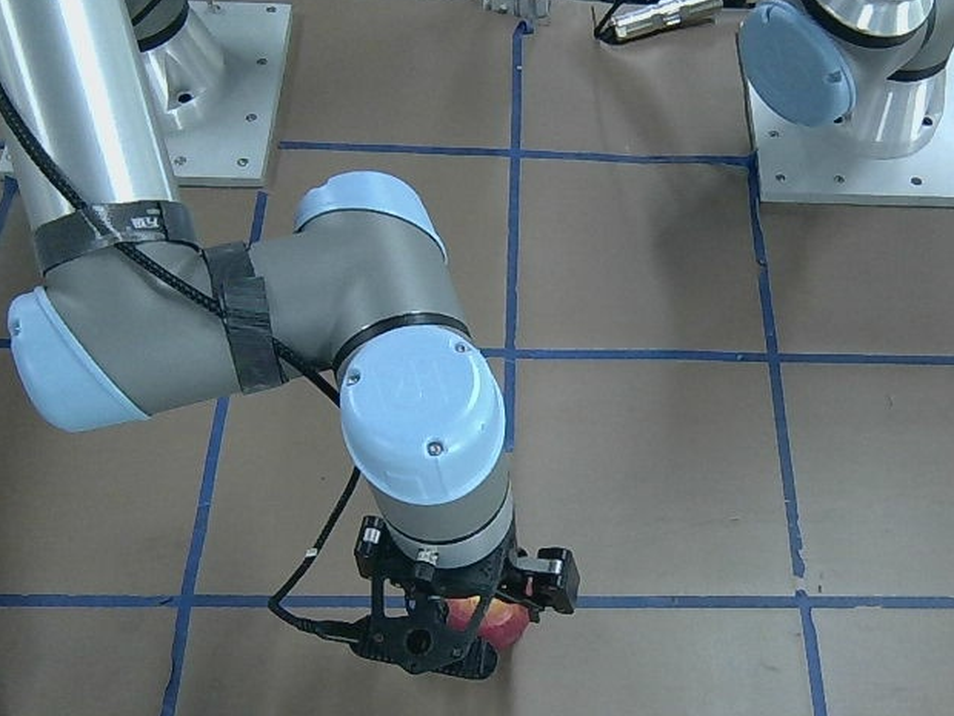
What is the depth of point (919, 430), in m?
0.951
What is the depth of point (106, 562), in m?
0.857
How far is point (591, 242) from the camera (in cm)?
104.0
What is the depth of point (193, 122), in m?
1.073
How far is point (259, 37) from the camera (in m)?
1.141
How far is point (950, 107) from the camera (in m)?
1.126
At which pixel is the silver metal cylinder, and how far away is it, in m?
(697, 6), 1.212 m
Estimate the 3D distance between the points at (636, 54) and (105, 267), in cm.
76.6
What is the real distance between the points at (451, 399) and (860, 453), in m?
0.536
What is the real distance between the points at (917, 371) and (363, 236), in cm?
59.8
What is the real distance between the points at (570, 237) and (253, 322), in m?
0.541
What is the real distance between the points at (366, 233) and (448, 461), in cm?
14.2
